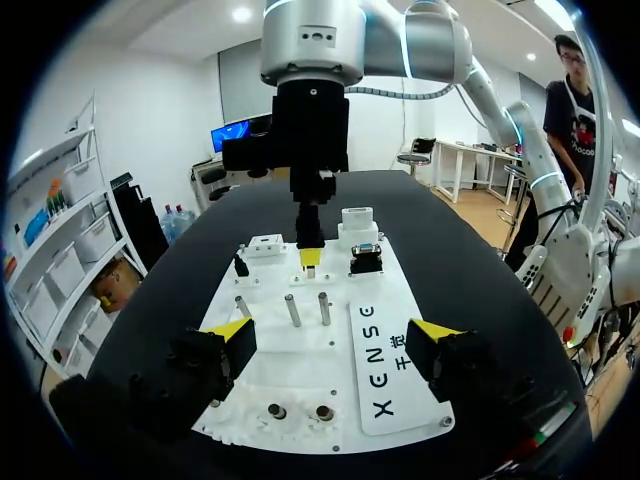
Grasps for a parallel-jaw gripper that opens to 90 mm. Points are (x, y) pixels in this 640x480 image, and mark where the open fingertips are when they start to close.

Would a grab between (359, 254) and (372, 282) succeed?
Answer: Yes

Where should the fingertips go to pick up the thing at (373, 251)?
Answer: [[336, 268], [396, 268]]

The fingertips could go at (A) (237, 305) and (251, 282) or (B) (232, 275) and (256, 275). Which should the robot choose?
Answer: B

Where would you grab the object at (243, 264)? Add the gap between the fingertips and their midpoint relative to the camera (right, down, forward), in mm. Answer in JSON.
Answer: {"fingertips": [[229, 279], [258, 270]], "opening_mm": 42, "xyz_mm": [-114, 41, 264]}

